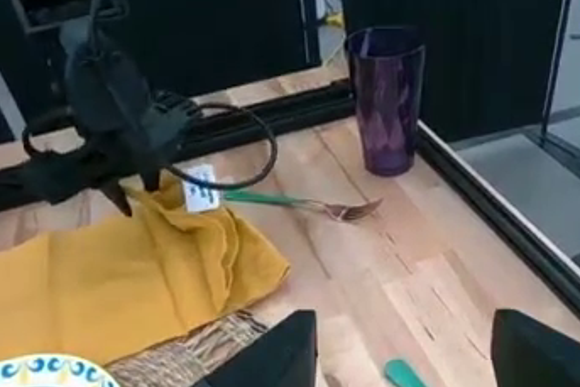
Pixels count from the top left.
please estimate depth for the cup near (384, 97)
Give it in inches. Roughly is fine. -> 24 in.
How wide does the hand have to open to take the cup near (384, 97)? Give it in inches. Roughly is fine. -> 3 in.
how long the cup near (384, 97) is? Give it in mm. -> 175 mm.
